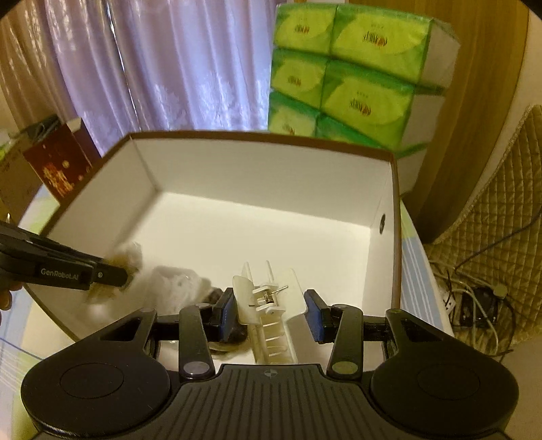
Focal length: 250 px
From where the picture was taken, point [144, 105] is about 1091 mm away.
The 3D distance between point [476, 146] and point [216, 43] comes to 1135 mm.
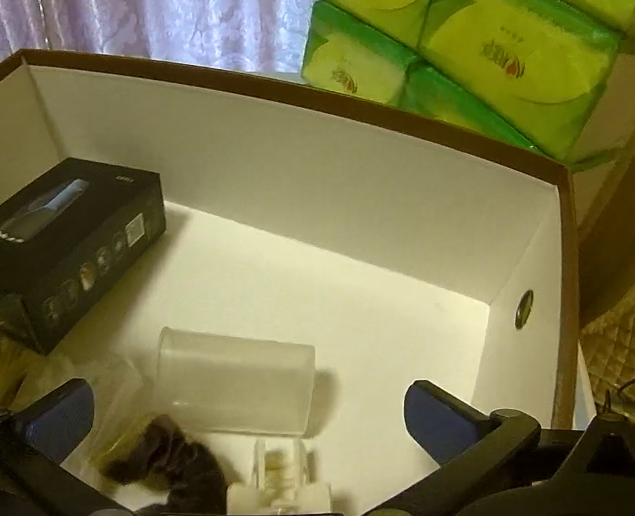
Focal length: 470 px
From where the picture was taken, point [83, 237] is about 225 mm away.
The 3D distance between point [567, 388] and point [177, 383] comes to 171 mm.
